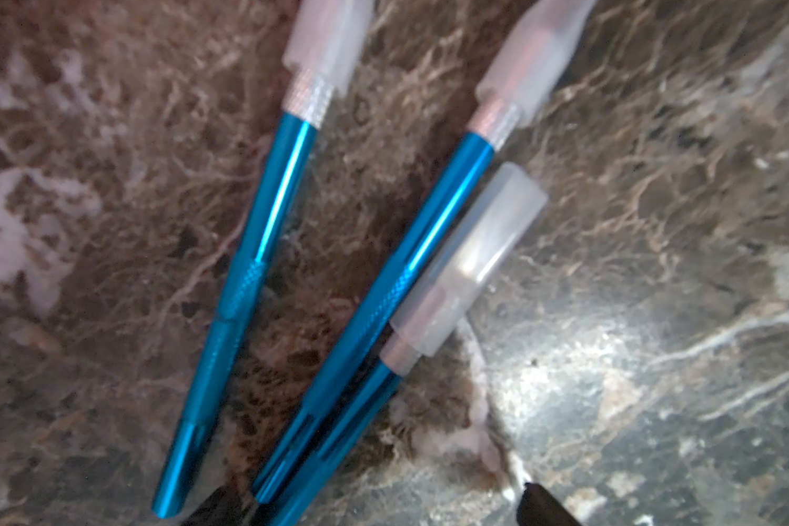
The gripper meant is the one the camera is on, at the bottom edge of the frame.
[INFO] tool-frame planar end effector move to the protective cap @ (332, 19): left: 0.008 meters, up: 0.102 meters
